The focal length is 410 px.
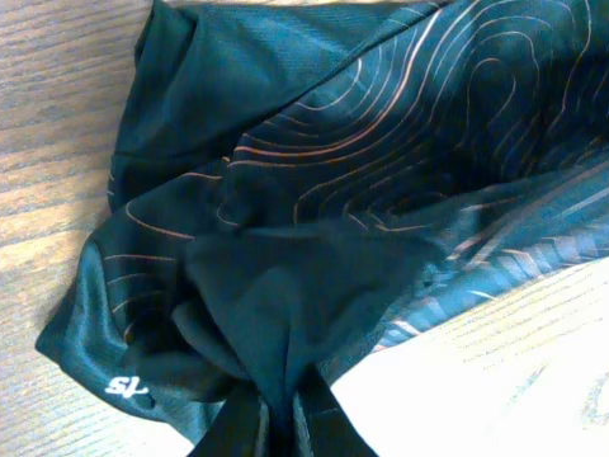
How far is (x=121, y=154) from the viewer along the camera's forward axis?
214 millimetres

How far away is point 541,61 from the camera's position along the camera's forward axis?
275 mm

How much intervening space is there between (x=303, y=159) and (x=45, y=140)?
0.14m

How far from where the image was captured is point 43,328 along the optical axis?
0.682 feet

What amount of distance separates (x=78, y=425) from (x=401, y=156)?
9.27 inches

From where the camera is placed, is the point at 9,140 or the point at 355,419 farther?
the point at 355,419

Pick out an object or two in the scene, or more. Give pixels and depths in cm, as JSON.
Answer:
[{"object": "small white logo", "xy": [126, 384], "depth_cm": 19.7}]

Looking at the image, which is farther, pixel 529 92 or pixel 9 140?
pixel 529 92

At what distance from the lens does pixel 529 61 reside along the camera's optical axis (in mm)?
273

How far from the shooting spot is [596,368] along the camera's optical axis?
28.9cm

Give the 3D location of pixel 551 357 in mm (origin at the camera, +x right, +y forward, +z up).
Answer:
(163, 281, -86)

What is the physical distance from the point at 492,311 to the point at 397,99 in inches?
5.83

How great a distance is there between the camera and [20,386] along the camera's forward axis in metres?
0.20

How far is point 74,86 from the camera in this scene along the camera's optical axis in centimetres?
21.7

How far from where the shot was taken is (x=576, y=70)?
282mm

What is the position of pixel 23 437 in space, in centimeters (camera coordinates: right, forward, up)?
(-14.6, 20.3, -10.8)

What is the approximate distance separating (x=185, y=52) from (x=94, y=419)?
20.5 cm

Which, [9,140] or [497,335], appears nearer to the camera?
[9,140]
